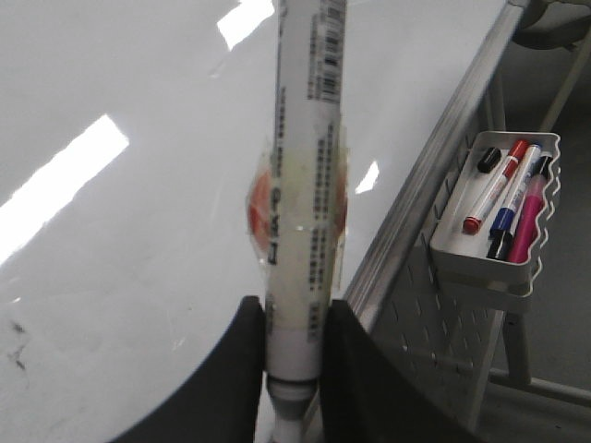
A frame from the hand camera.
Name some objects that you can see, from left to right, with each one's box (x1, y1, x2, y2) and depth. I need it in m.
1. gray plastic tray: [430, 131, 561, 312]; 0.428 m
2. red marker: [463, 139, 530, 234]; 0.462 m
3. black marker cap: [476, 147, 501, 174]; 0.512 m
4. black marker cap: [487, 231, 513, 261]; 0.421 m
5. blue marker: [489, 144, 541, 236]; 0.439 m
6. pink marker: [507, 156, 552, 263]; 0.420 m
7. black marker cap: [532, 156, 553, 180]; 0.479 m

